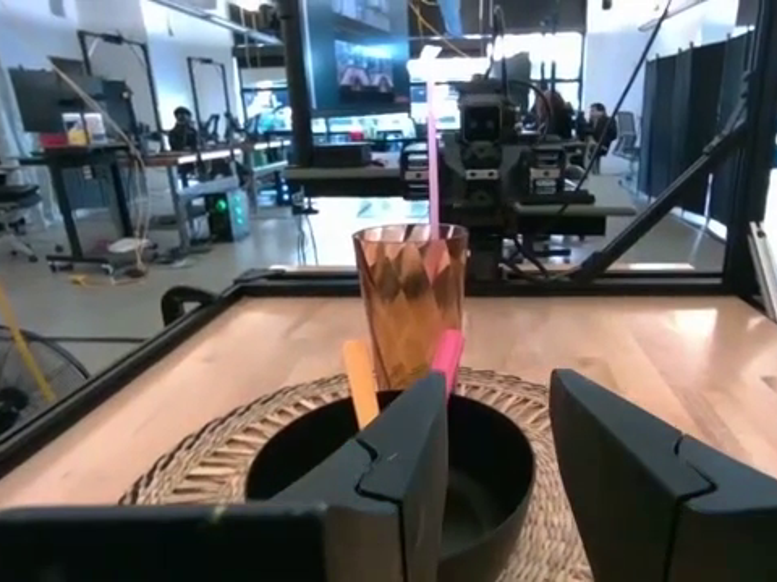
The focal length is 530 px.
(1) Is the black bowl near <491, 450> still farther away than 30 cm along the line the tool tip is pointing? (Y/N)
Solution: N
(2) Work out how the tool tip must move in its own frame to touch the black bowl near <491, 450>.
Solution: 1.8 cm right, 15.3 cm down and 18.8 cm forward
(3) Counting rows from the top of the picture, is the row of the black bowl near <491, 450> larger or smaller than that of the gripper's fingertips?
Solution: larger
